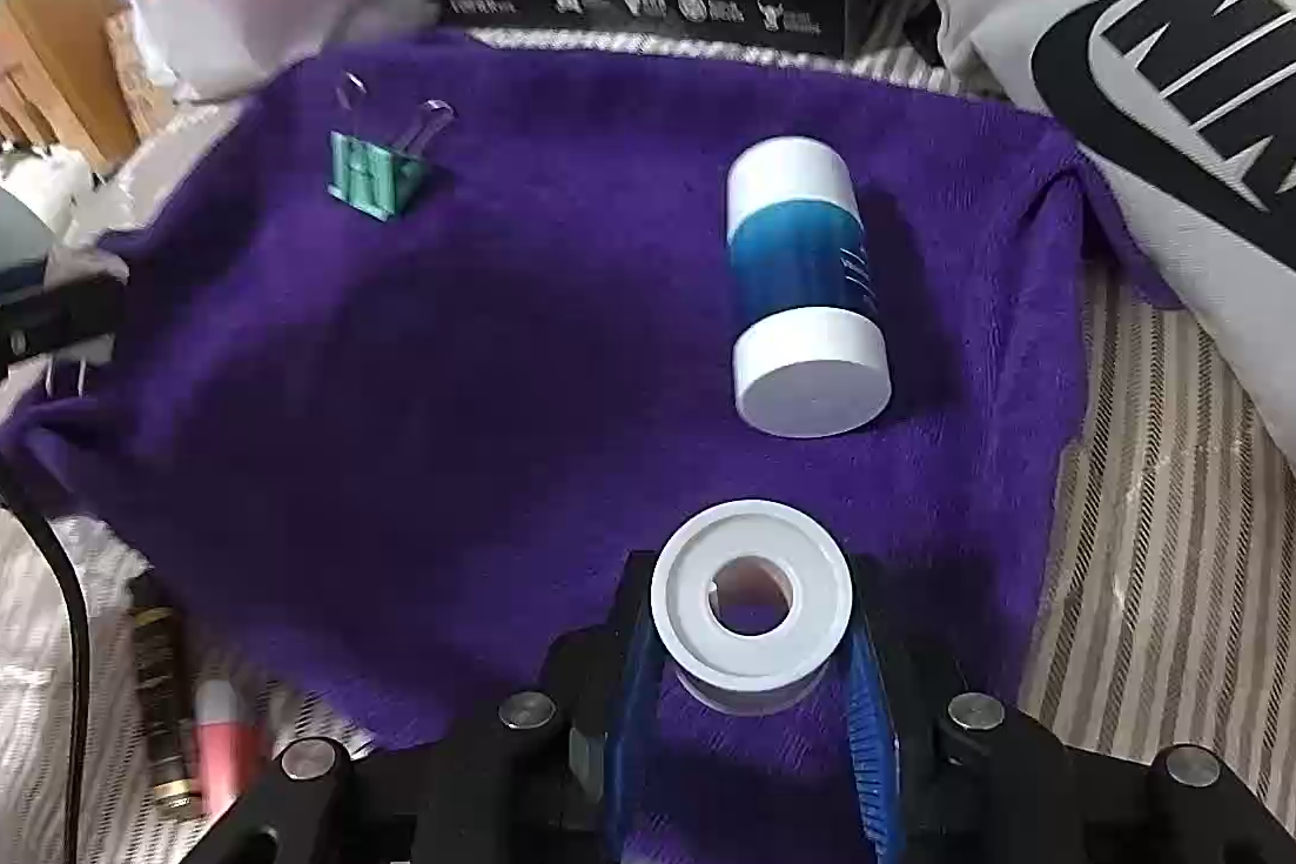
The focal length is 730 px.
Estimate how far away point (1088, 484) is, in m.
0.173
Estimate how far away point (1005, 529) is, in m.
0.138
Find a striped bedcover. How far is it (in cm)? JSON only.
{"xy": [1203, 643], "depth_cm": 14.7}
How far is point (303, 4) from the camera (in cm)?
26.9
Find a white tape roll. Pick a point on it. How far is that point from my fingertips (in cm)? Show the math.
Where the fingertips would meet: pixel (758, 590), depth: about 12.9 cm
White tape roll: pixel (739, 675), depth: about 9.2 cm
Ahead = object depth - fingertip depth = 9.2 - 12.9 = -3.7 cm
Right of the fingertips: about -0.3 cm
Down from the fingertips: about 0.2 cm
Total distance = sqrt(ahead^2 + right^2 + down^2) = sqrt((-3.7)^2 + (-0.3)^2 + 0.2^2) = 3.7 cm
